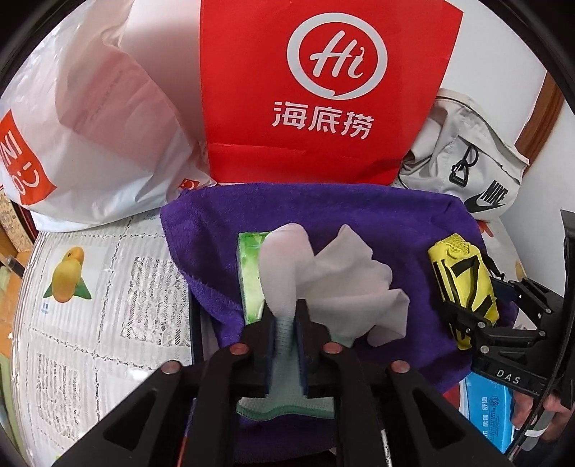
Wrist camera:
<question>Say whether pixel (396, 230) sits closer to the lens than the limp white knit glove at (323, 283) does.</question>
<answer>nope</answer>
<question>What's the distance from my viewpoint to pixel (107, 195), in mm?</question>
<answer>145 mm</answer>
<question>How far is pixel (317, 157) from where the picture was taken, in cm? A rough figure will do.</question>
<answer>21 cm</answer>
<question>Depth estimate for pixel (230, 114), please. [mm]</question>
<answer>170 mm</answer>
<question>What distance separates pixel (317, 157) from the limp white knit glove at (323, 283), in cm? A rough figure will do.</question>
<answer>15 cm</answer>
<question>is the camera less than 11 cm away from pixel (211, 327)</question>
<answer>nope</answer>
